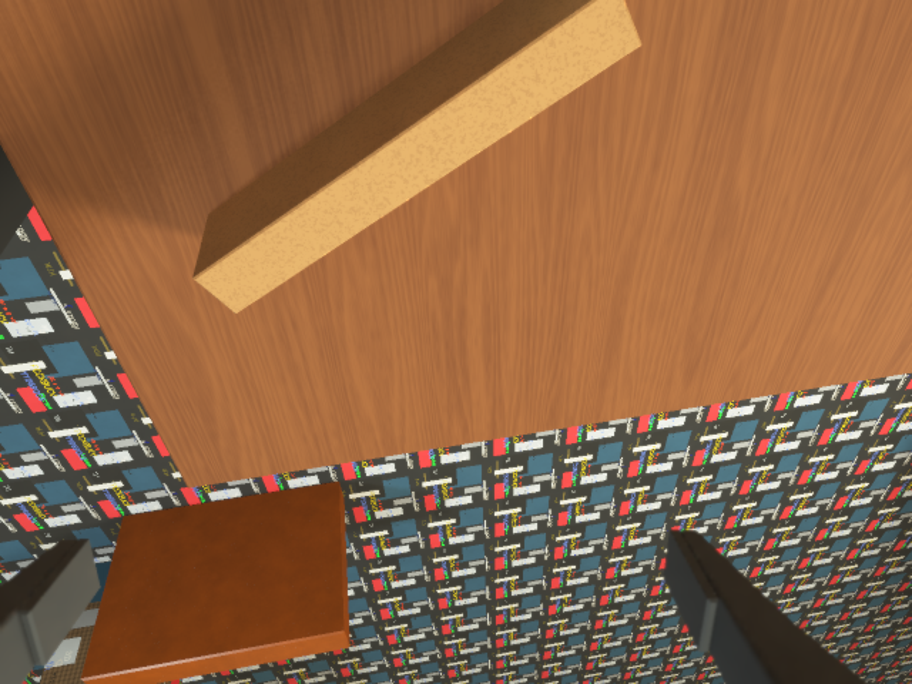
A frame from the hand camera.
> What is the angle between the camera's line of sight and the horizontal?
48 deg
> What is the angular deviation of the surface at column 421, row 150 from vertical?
90 deg
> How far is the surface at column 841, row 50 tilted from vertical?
90 deg
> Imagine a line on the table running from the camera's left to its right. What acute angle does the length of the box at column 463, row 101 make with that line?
32 deg
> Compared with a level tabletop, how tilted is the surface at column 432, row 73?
90 deg
